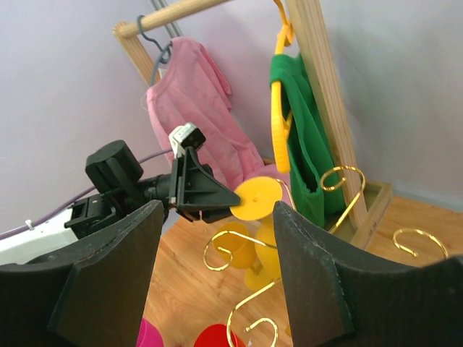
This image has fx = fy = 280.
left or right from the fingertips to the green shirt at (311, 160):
right
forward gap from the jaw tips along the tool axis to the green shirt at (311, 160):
22.4 cm
